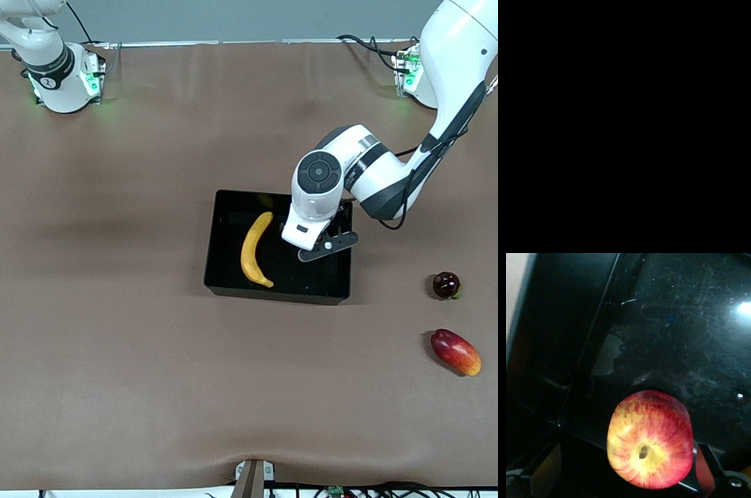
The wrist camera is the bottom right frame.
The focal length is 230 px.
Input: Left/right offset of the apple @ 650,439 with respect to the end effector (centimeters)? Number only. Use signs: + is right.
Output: 1.5
